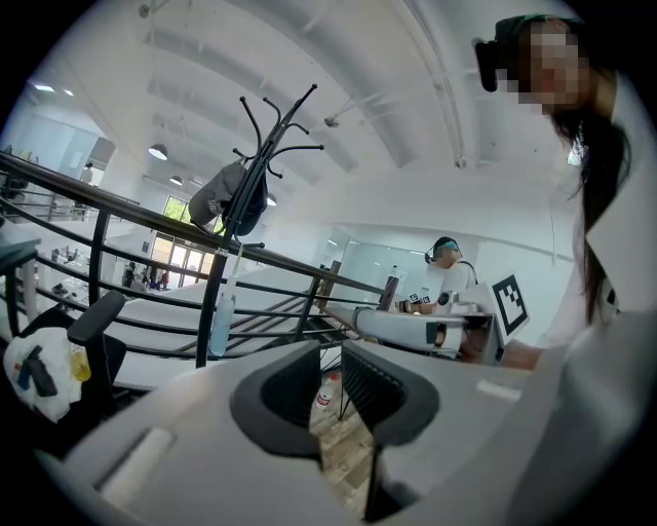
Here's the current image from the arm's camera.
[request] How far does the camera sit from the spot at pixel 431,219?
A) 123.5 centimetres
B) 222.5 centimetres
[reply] B) 222.5 centimetres
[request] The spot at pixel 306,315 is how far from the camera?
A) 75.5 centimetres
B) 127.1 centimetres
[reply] B) 127.1 centimetres
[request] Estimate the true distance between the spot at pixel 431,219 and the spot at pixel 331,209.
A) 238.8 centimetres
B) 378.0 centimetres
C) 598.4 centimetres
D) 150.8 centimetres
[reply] A) 238.8 centimetres
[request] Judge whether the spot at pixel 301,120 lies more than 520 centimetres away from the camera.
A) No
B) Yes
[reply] A) No
